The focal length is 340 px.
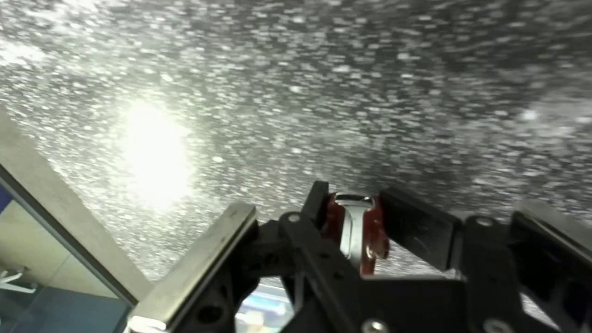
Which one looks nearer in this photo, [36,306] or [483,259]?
[483,259]

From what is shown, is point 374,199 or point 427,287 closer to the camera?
point 427,287

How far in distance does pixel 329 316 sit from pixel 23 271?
3269 millimetres

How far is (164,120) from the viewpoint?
21.1cm

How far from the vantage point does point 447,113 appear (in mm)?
163

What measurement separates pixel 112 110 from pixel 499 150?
0.742ft

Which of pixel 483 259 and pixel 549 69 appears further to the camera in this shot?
pixel 549 69

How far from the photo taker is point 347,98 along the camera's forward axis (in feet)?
0.558

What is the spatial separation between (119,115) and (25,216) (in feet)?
7.603

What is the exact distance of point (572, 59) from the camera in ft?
0.439

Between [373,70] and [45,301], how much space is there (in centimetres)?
316.9

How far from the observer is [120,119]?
220 mm

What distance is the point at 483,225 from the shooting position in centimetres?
11.9

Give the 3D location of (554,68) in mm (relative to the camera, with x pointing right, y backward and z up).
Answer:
(104, -138, 40)

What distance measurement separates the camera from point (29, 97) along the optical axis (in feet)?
0.741

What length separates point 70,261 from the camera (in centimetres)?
224.9

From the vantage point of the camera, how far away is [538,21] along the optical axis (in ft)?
0.419

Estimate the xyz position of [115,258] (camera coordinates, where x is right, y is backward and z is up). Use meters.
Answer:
(-1.221, -2.287, -0.613)

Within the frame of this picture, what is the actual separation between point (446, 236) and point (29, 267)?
3174 millimetres

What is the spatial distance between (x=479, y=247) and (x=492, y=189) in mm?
103

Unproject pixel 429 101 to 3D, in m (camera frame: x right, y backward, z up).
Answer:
(0.063, -0.161, 0.031)

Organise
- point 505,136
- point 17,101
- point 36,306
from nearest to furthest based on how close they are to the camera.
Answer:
point 505,136, point 17,101, point 36,306

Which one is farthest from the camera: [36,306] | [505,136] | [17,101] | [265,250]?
[36,306]
